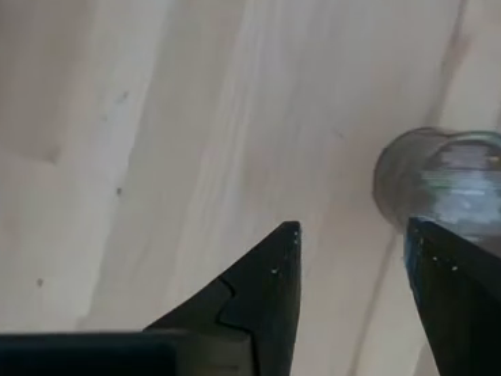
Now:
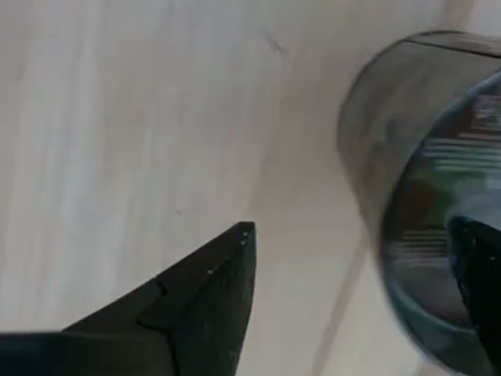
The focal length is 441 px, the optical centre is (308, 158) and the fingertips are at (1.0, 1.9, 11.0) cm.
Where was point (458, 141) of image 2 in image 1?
[436, 172]
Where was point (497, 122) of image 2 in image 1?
[452, 163]
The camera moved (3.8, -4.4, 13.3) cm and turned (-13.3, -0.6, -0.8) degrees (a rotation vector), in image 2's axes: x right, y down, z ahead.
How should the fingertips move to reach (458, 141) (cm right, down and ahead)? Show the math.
In image 1: (436, 172)
Lens distortion: small
Without the rotation = (436, 172) rotated by (13.3, 0.6, 0.8) degrees = (444, 70)
Shift in y = 70 - 141 = -71 px
Pixels from centre = 70 - 158 = -88 px
Depth = (focal length × move down - pixels from centre × move ahead) / shift = (441 × (-4.4) - (-88) × 13.3) / (-71) = (-1940.4 - (-1170.4)) / (-71) = -770 / (-71) = 10.8 cm
Right of the camera = (x - centre x) × depth / focal length = (458 - 308) × 10.8 / 441 = 3.7 cm
Down from the camera = (y - centre y) × depth / focal length = (141 - 158) × 10.8 / 441 = -0.4 cm
Offset = (right, down, depth) - fingertips = (3.7, -0.4, 10.8) - (1.0, 1.9, 11.0) = (2.7, -2.3, -0.2) cm
Between the fingers? no
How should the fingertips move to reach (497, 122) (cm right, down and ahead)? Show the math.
In image 1: (452, 163)
Lens distortion: small
Without the rotation = (452, 163) rotated by (13.3, 0.6, 0.8) degrees = (461, 61)
Shift in y = 61 - 122 = -61 px
Pixels from centre = 61 - 158 = -97 px
Depth = (focal length × move down - pixels from centre × move ahead) / shift = (441 × (-4.4) - (-97) × 13.3) / (-61) = (-1940.4 - (-1290.1)) / (-61) = -650.3 / (-61) = 10.7 cm
Right of the camera = (x - centre x) × depth / focal length = (497 - 308) × 10.7 / 441 = 4.6 cm
Down from the camera = (y - centre y) × depth / focal length = (122 - 158) × 10.7 / 441 = -0.9 cm
Offset = (right, down, depth) - fingertips = (4.6, -0.9, 10.7) - (1.0, 1.9, 11.0) = (3.6, -2.8, -0.3) cm
Between the fingers? no
